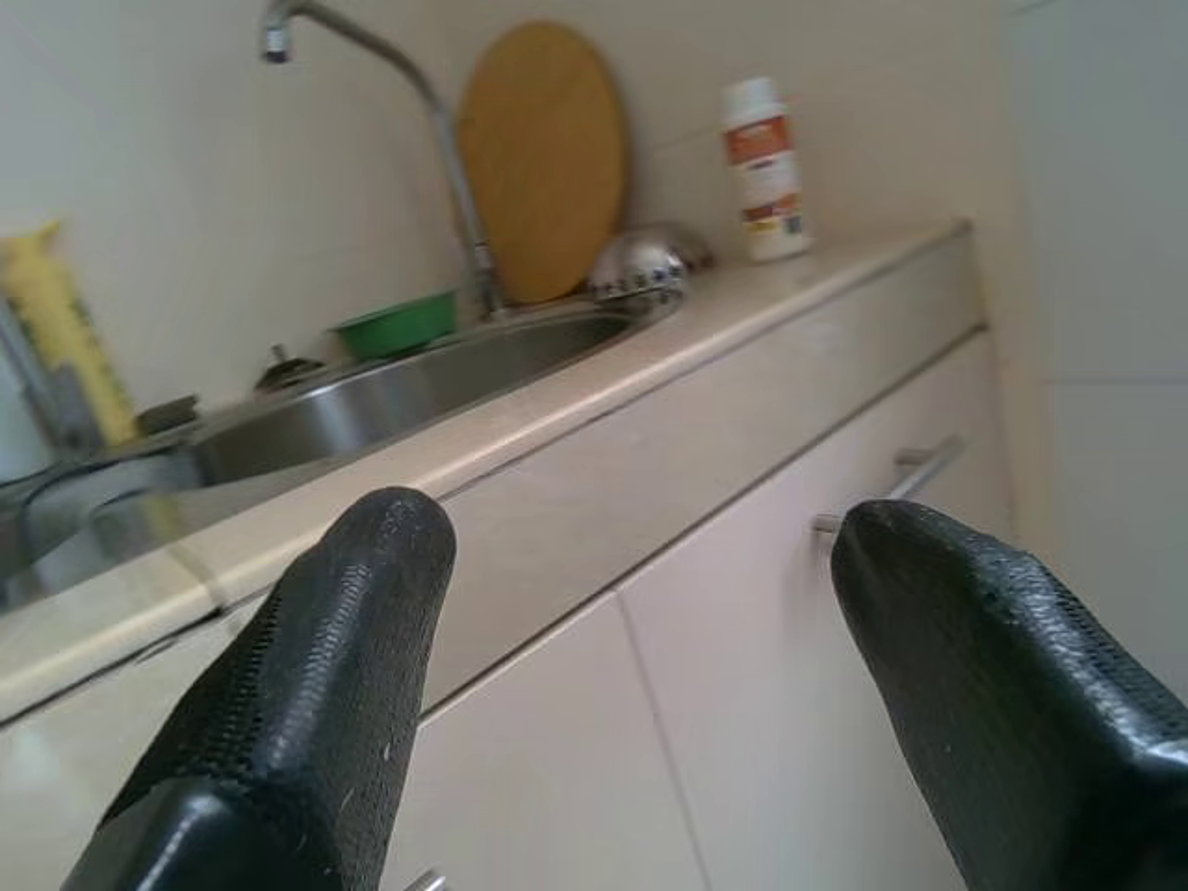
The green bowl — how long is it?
0.125 meters
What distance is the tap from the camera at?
0.833 meters
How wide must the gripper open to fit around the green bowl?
0.049 meters
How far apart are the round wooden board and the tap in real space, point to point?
0.122 meters
